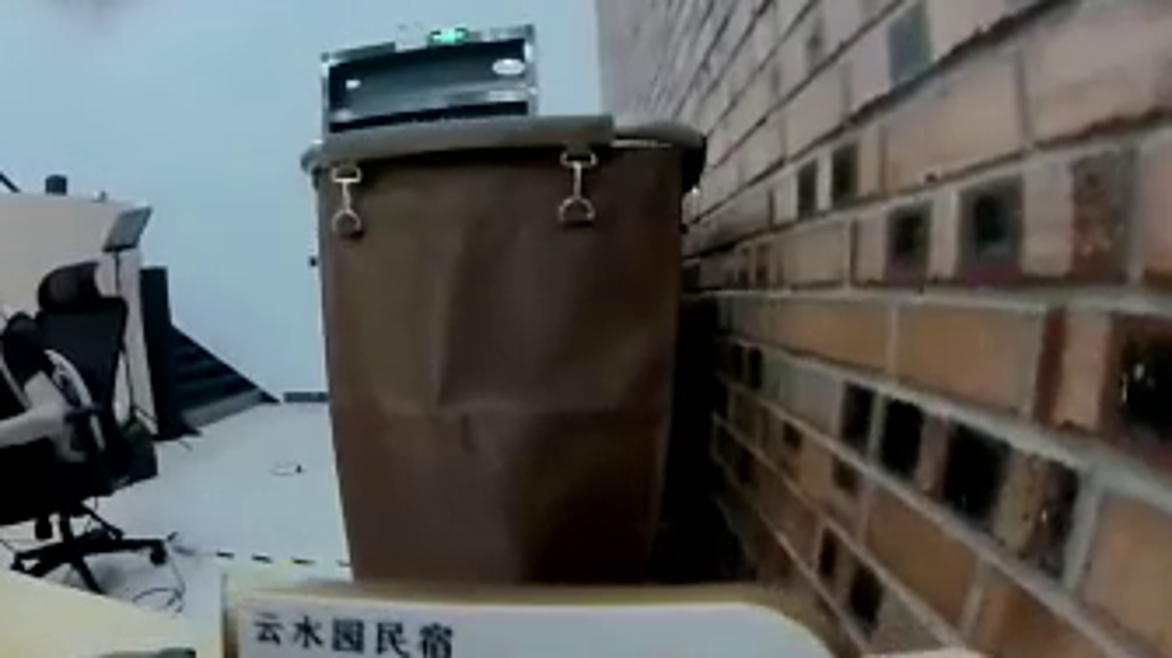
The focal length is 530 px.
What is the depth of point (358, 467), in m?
0.563
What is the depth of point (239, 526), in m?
1.973
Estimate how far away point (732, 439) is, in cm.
67.5
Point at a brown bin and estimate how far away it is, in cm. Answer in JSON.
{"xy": [505, 348], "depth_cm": 49.8}
